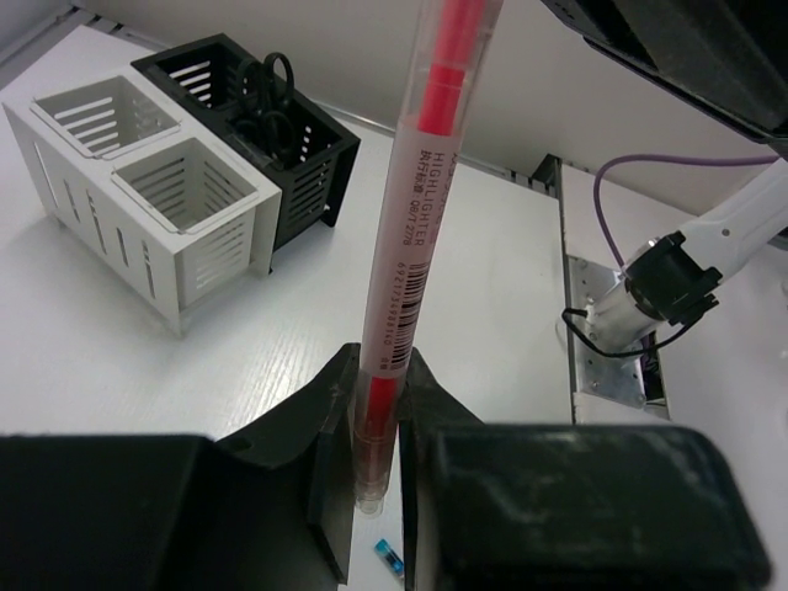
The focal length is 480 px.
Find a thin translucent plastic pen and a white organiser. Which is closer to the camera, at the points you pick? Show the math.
Thin translucent plastic pen: at (456, 27), depth ≈ 6.4 cm
White organiser: at (136, 181), depth ≈ 37.7 cm
Comparison: 6.4 < 37.7
Answer: thin translucent plastic pen
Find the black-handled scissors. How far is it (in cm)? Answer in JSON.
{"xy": [264, 101], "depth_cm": 43.5}
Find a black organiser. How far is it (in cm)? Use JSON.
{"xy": [195, 73], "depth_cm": 47.3}
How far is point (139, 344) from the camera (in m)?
0.42
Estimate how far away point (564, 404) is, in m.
0.52
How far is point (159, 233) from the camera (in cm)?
33.7
